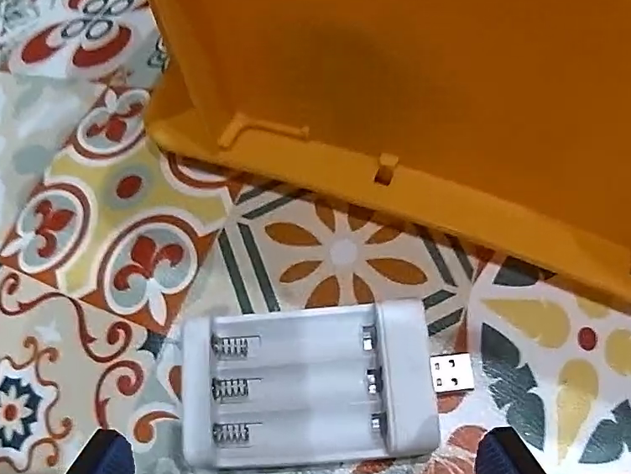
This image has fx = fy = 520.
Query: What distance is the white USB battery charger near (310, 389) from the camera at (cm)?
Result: 16 cm
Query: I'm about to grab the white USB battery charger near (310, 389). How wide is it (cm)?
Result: 5 cm
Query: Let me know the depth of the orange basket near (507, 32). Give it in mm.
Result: 97 mm
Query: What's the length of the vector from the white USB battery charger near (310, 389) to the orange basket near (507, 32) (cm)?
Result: 11 cm
